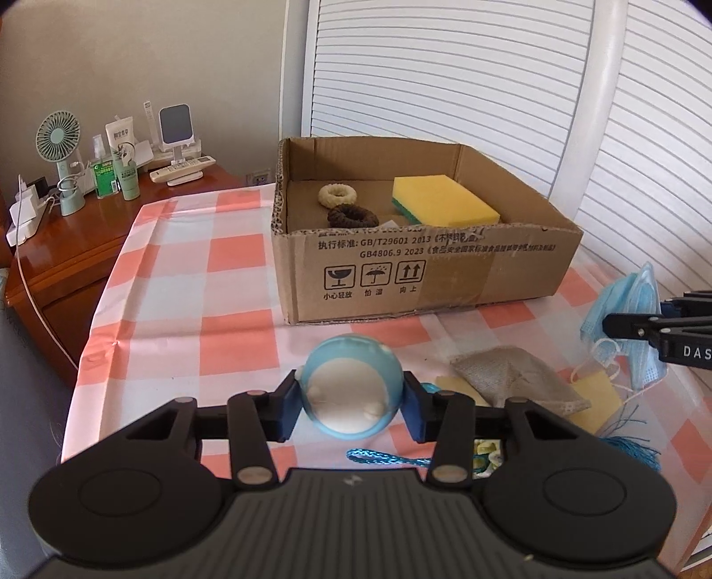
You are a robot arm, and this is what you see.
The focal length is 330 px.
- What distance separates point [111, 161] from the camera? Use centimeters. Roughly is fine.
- About 47 centimeters
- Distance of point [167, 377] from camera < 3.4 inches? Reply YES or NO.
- NO
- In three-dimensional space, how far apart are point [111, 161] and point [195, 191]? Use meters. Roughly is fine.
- About 0.20 meters
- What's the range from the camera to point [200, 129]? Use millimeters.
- About 745 millimeters
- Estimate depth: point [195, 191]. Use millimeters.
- About 529 millimeters
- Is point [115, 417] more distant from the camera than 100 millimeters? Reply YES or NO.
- YES
